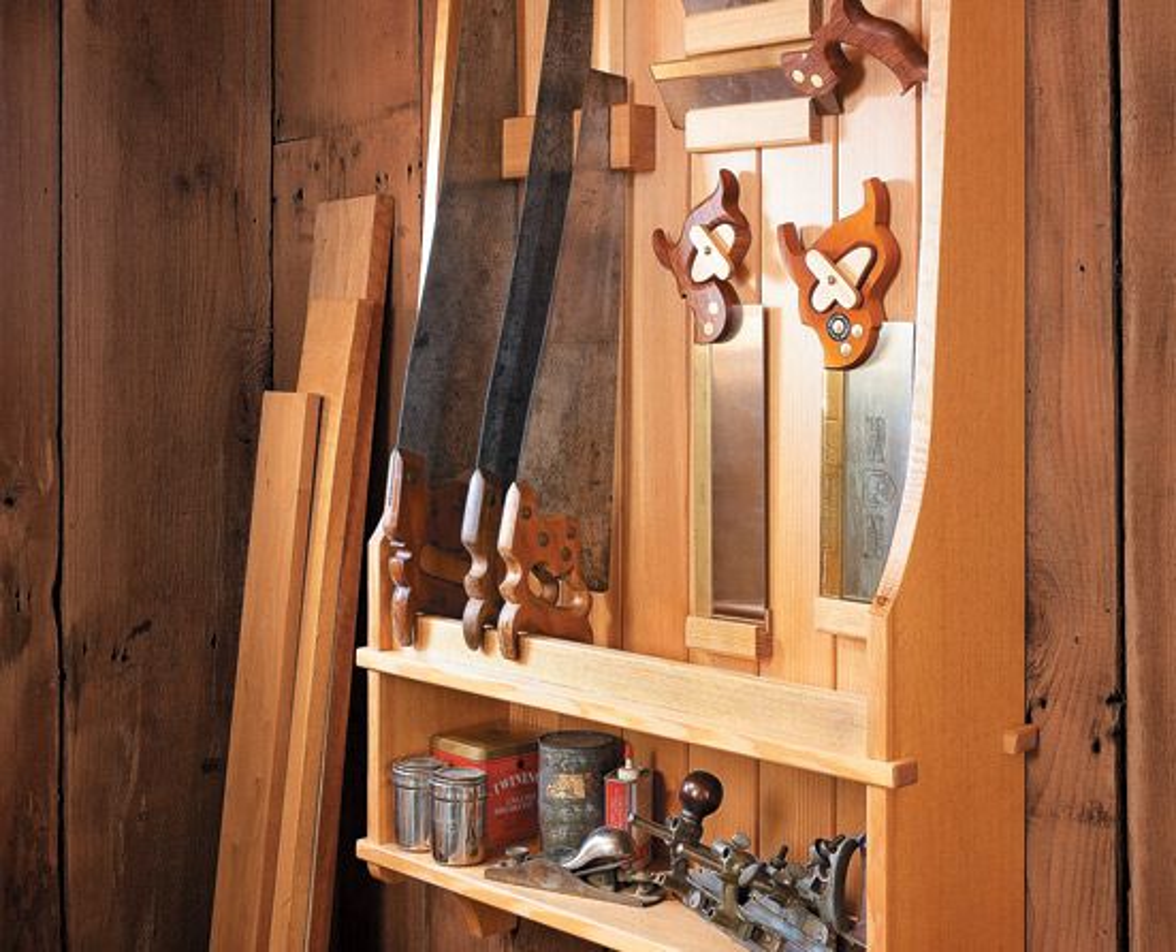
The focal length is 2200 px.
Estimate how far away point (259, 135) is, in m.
2.388
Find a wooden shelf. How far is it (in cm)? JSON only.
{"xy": [658, 701], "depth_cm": 173.6}
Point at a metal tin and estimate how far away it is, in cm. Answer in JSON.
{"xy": [502, 778], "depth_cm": 196.9}
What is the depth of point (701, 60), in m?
1.846
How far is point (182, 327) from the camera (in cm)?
232.2
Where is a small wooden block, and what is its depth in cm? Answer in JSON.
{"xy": [622, 139], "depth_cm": 191.1}
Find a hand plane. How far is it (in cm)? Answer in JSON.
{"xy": [583, 871], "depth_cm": 185.2}
